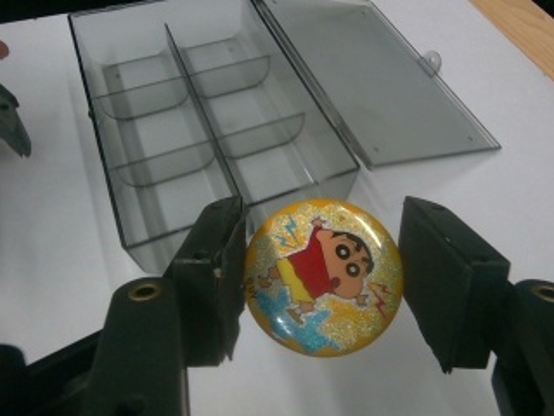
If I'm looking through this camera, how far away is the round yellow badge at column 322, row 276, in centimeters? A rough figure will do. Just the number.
9
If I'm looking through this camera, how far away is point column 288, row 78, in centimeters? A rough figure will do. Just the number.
25
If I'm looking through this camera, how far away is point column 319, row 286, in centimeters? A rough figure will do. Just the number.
9
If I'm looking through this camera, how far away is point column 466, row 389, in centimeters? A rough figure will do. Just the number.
19
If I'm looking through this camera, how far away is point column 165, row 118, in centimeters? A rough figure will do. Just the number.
27
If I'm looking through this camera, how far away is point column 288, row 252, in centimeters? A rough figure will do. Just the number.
9
